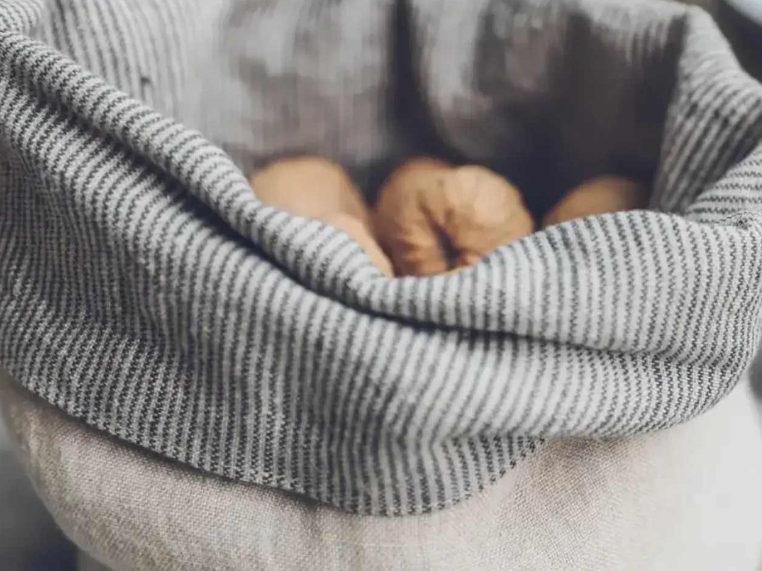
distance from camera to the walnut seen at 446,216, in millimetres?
~479 mm.
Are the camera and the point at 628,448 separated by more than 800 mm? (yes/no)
No.
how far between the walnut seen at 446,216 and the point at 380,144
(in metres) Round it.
~0.06 m.
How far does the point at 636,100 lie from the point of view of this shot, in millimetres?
~489 mm.
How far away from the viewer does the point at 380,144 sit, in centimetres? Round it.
~53 cm.
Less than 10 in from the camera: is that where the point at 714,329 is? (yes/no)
No.
